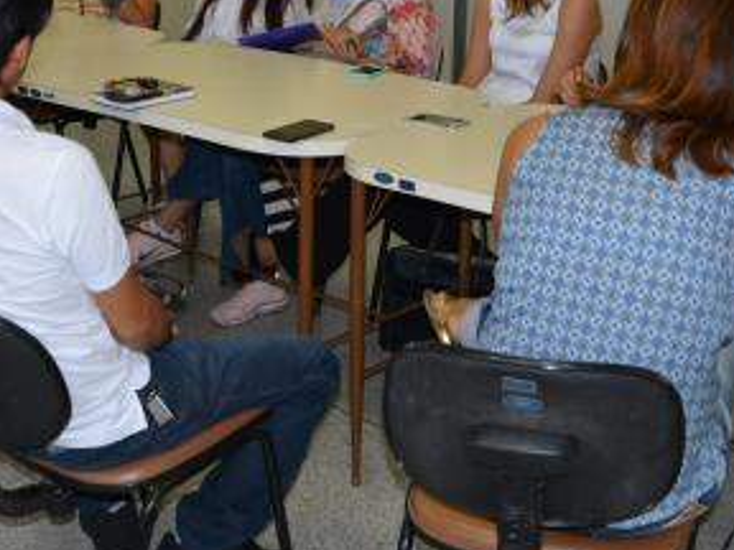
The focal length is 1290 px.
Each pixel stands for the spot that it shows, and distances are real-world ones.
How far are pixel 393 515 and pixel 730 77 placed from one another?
142 cm

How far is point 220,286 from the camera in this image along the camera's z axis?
4.17m

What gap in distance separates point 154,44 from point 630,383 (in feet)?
9.02

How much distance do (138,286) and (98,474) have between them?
1.03 feet

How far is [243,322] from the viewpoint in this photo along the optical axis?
12.7 feet

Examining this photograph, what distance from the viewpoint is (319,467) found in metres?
3.05

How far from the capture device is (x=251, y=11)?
424cm

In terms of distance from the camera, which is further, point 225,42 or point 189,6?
point 189,6

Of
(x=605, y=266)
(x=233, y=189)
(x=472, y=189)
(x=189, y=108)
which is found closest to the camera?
(x=605, y=266)

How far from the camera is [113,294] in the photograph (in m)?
1.96

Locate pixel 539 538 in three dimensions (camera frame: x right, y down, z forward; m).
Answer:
(0.23, 0.36, 1.80)

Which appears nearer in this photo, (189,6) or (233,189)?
(233,189)

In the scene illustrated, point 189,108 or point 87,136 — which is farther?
point 87,136

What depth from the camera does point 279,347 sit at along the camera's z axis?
234 centimetres

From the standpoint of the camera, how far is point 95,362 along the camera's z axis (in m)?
2.03

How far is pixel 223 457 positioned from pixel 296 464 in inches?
11.5

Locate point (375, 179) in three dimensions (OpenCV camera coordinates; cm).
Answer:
(2, -20, 262)

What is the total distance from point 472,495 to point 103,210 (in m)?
0.67

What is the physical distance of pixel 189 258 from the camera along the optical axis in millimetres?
4235

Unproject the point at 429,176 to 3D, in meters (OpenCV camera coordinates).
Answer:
(0.12, -0.20, 2.55)

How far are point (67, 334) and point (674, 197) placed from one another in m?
0.92

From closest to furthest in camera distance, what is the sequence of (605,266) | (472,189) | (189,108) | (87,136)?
(605,266), (472,189), (189,108), (87,136)

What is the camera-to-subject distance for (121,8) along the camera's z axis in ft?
15.3
